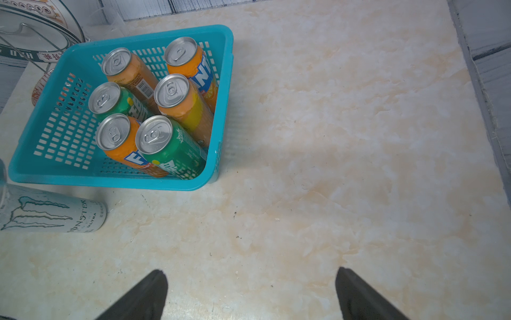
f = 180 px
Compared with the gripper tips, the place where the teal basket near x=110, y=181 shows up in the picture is higher.
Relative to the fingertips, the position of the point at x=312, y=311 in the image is lower.
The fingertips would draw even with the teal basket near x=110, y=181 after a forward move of 6 inches.
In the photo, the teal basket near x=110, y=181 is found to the left of the gripper.
